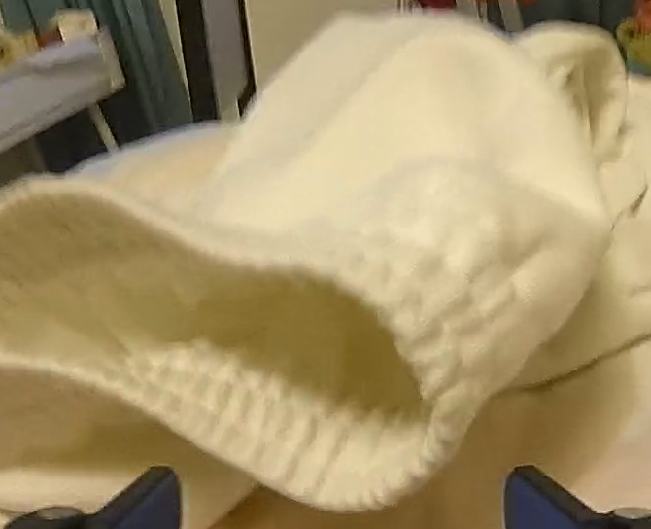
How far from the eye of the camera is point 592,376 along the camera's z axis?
261 mm

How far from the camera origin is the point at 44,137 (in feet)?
6.484

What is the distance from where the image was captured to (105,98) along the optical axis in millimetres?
1931

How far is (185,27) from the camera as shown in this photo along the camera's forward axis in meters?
1.014

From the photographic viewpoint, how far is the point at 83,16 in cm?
173.3

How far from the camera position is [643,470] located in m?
0.214

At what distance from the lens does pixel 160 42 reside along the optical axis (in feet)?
6.142

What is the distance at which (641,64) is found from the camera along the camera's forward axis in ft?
3.846

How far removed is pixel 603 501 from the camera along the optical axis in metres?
0.207
